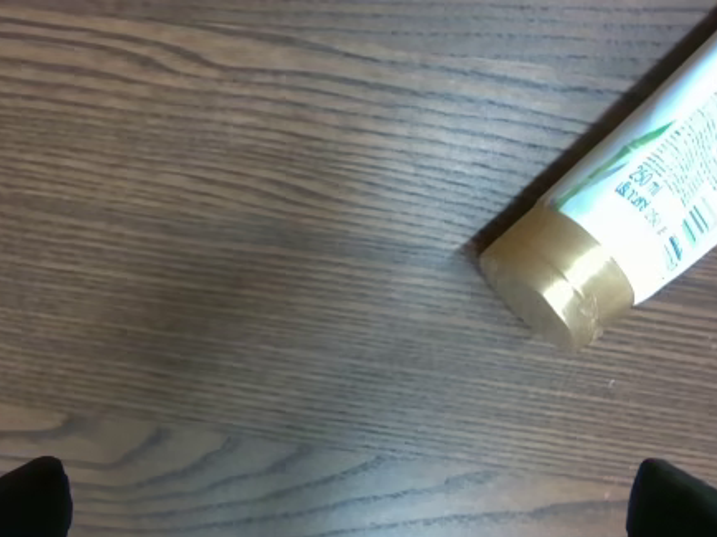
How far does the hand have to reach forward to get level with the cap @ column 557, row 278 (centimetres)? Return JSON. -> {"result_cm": 8.5}
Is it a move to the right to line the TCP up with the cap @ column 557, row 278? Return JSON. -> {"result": true}
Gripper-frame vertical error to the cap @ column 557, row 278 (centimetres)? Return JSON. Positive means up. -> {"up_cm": 0.3}
